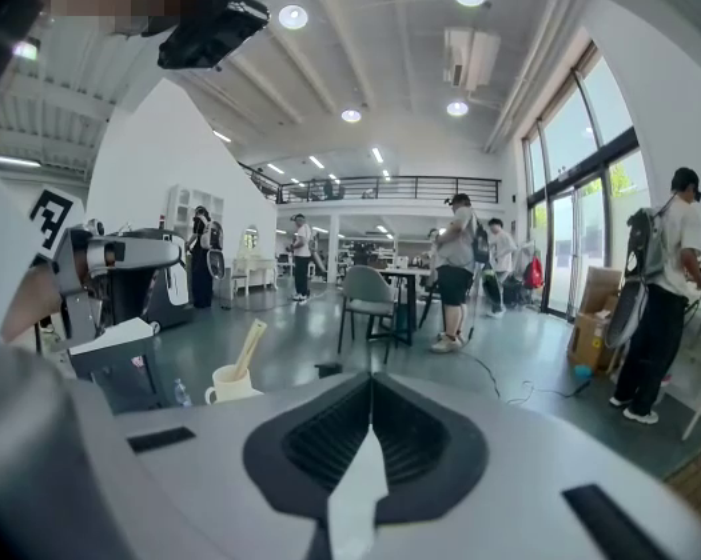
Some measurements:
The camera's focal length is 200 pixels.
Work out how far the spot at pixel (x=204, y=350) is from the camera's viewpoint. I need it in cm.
160.6 cm.
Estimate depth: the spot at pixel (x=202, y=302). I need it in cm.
275.8 cm.
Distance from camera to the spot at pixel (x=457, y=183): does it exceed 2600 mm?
Yes.
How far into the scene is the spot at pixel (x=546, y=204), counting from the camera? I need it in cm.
284.2 cm.
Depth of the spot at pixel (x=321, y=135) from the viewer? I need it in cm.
642.5 cm.
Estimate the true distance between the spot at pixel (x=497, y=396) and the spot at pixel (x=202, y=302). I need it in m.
3.685 m.
